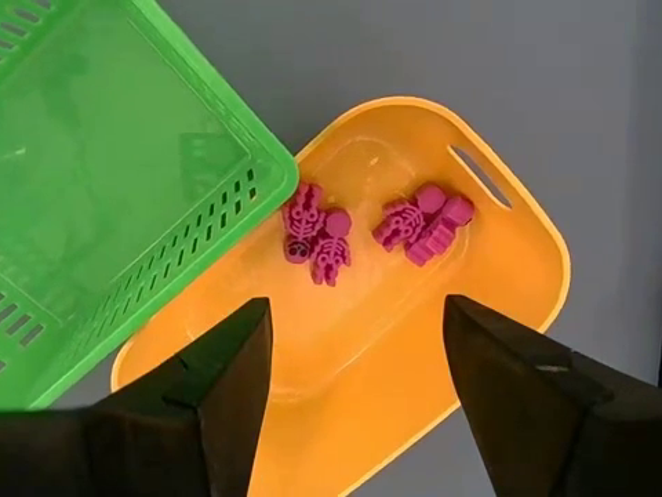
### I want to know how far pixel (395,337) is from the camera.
21.3 cm

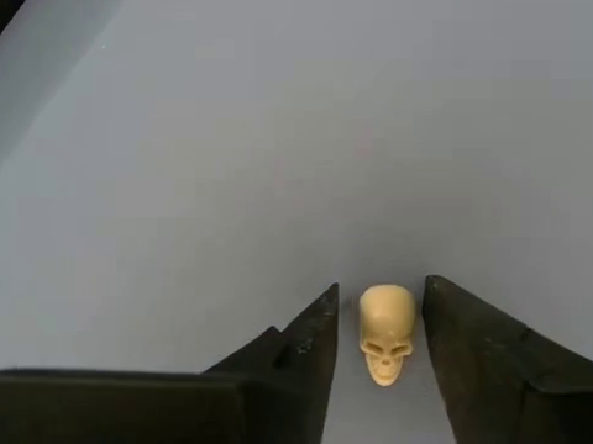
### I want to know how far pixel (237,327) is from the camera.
10.2 cm

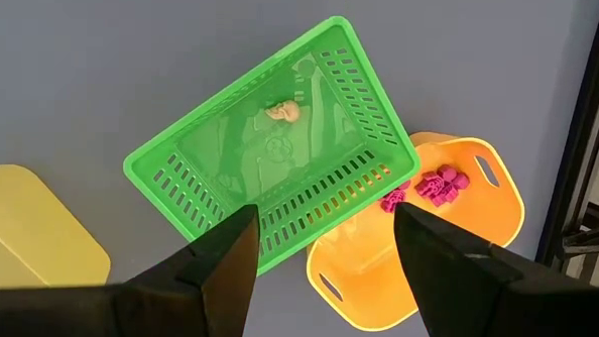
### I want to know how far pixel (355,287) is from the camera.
29.0 cm

